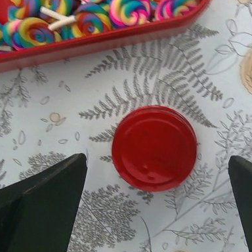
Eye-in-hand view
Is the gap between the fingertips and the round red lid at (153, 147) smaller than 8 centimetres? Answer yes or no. Yes.
